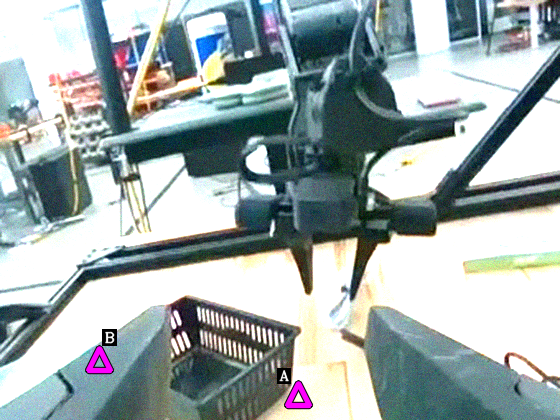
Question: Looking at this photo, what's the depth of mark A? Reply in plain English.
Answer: Around 53.4 centimeters.

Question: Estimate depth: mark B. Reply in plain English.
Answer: Depth: 7.5 centimeters.

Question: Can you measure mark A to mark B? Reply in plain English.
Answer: ~49.0 centimeters

